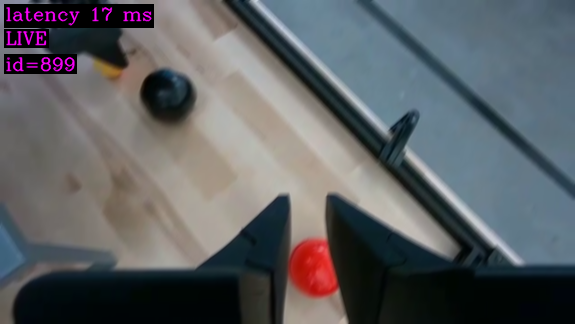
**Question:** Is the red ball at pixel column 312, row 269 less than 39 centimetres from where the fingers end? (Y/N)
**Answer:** Y

